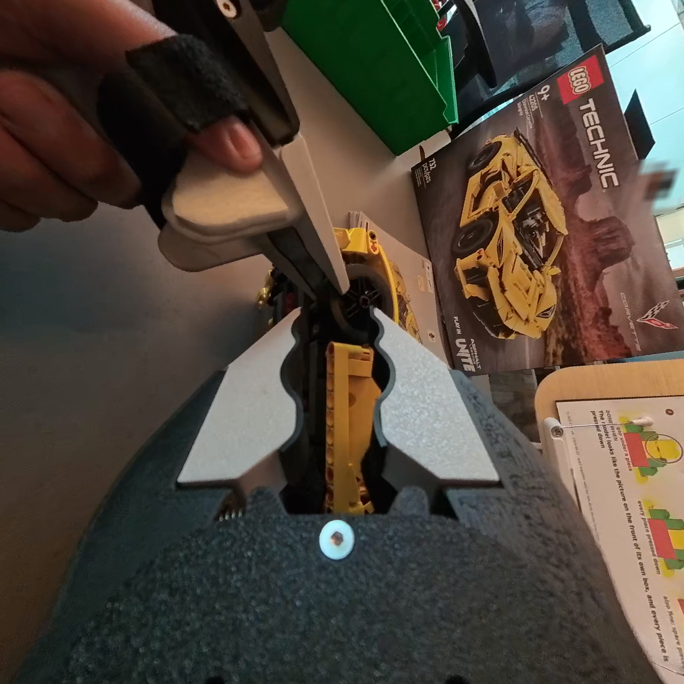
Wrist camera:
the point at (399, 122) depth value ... 17 in
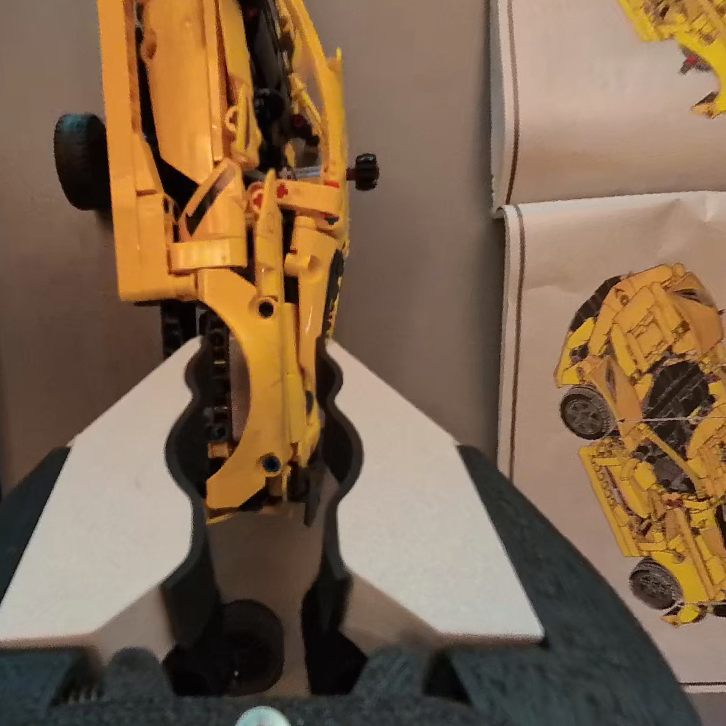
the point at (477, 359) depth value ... 11 in
